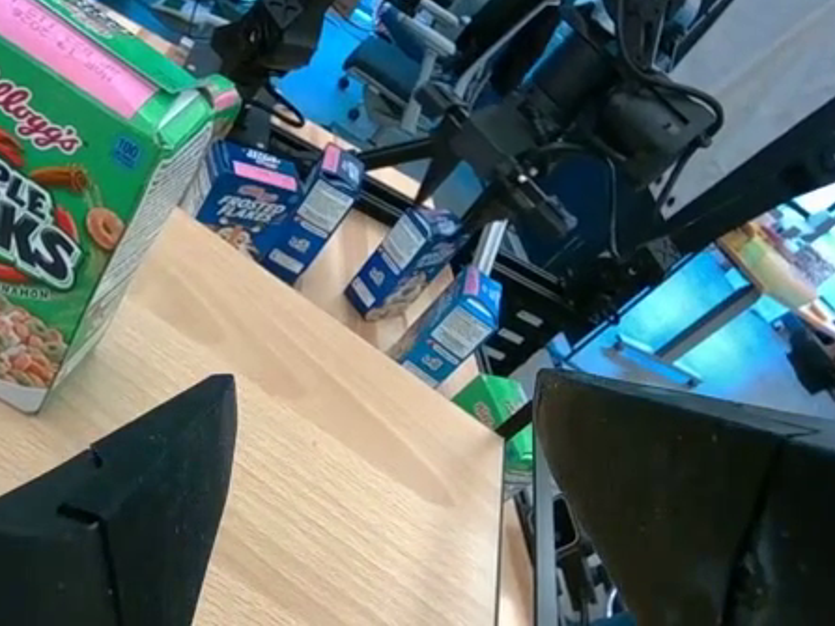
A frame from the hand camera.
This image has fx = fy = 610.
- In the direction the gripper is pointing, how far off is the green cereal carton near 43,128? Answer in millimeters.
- 56 mm
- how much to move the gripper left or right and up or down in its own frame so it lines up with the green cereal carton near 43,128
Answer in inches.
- Left by 3.2 in, then up by 1.7 in
